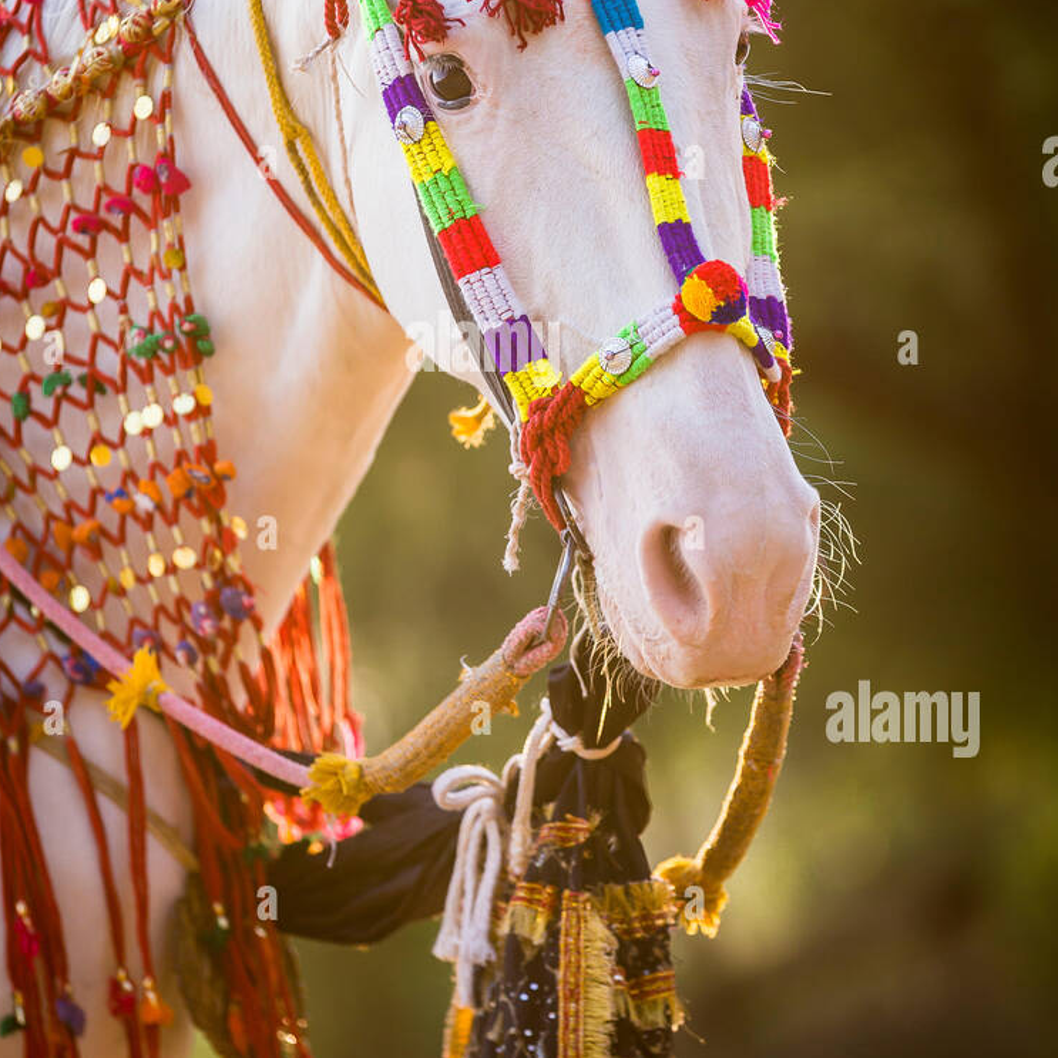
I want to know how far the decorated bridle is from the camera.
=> approx. 1.46 meters
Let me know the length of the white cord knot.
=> approx. 0.17 meters
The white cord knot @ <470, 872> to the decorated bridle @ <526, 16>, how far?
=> approx. 0.64 meters
